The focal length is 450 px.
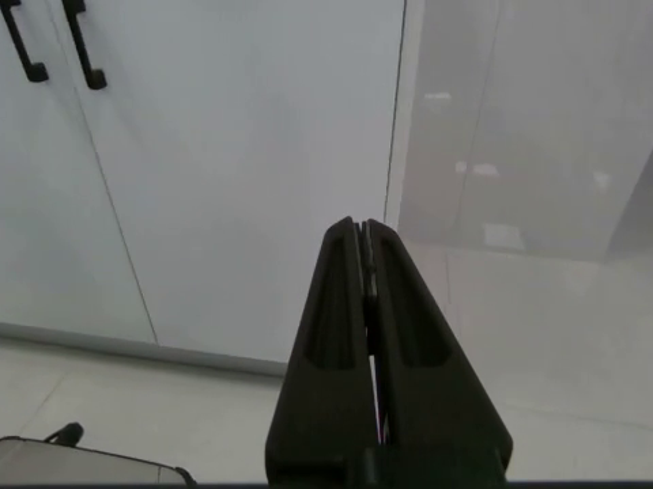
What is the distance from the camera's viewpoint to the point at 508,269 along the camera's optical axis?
3.848 ft

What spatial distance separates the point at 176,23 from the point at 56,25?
0.497 feet

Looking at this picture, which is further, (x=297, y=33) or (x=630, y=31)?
(x=630, y=31)

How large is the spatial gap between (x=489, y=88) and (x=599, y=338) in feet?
2.039

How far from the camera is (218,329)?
763mm

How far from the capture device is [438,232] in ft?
4.213

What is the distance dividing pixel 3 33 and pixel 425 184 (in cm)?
93.7

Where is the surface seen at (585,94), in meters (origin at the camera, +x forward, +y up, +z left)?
(1.001, 0.341, -0.589)

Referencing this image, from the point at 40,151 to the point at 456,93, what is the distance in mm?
853

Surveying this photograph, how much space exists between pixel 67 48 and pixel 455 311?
0.896 metres

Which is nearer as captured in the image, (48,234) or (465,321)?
(48,234)

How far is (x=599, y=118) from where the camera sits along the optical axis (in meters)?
1.027

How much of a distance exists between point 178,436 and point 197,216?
424mm

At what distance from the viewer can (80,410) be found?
32.81 inches

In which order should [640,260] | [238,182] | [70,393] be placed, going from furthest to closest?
[640,260], [70,393], [238,182]

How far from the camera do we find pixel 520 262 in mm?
1193

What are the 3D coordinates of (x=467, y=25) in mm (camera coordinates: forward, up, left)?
(962, 477, -307)

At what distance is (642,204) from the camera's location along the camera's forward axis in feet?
4.591

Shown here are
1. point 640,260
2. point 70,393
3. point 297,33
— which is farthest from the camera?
point 640,260

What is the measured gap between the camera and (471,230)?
125.9 centimetres

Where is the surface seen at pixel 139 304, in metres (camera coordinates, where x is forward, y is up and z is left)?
(0.769, -0.105, 0.320)

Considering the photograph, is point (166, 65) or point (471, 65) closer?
point (166, 65)

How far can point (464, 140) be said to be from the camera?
3.641 ft
